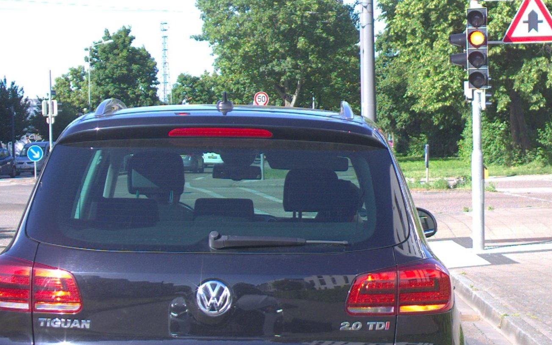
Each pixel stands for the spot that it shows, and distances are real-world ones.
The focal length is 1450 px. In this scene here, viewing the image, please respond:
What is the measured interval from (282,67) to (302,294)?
63193 mm

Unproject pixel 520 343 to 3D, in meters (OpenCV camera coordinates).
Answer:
(1.91, 1.33, 11.33)

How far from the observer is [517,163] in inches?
2073

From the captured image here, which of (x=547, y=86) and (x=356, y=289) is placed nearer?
(x=356, y=289)

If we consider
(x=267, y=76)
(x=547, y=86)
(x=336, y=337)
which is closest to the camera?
(x=336, y=337)

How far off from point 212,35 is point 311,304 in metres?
65.7

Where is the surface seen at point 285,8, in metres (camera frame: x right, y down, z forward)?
(0.43, -7.47, 66.32)

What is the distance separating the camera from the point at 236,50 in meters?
67.2

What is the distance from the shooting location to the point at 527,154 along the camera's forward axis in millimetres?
51592

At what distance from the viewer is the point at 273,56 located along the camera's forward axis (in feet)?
222

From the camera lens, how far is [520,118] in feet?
192

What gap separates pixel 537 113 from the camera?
5287 cm

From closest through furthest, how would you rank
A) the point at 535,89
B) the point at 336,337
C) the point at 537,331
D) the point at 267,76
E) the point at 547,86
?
the point at 336,337 → the point at 537,331 → the point at 535,89 → the point at 547,86 → the point at 267,76

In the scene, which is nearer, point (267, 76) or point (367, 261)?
point (367, 261)

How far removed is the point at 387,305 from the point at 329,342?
0.81 feet

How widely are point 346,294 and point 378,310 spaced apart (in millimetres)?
127

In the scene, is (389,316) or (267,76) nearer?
(389,316)

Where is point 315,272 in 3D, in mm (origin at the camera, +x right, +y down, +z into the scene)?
(124, 317, 4620)

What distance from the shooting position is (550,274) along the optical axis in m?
15.4

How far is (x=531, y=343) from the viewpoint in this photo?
10913mm

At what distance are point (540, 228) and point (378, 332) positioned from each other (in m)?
18.2

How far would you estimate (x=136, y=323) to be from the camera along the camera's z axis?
4.71 metres

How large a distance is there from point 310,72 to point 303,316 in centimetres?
6329
